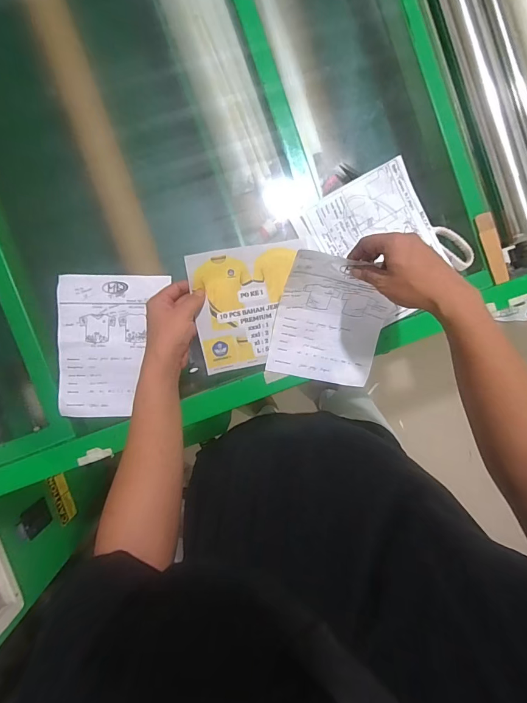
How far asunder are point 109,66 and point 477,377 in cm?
209.5

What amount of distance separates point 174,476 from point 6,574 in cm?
53.2

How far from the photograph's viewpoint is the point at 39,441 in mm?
561

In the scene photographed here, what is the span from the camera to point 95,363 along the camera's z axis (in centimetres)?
55.2

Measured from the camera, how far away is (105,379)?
556 millimetres

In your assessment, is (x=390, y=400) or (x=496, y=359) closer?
(x=496, y=359)

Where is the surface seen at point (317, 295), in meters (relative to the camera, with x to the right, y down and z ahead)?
(0.079, -0.081, 0.544)

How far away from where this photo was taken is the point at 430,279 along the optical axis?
40.4 centimetres

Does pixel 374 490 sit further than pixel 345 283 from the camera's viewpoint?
No

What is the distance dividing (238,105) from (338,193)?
1.534 ft

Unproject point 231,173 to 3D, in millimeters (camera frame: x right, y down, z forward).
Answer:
(-74, -416, 882)

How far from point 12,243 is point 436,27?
0.746 m

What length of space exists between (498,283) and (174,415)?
53.7cm

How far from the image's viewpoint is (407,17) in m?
0.576

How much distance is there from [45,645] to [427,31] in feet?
3.521

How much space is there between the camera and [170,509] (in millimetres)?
420

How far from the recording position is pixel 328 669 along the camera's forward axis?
18.6 cm

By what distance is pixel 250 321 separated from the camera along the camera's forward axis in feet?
1.866

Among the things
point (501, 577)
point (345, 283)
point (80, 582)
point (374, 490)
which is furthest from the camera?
point (80, 582)

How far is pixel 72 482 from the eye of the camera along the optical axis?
3.319 ft

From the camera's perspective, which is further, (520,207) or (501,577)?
(520,207)

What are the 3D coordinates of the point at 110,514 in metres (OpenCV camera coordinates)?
(-0.160, 0.170, 0.395)

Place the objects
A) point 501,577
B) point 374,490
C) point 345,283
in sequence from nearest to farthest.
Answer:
1. point 501,577
2. point 374,490
3. point 345,283
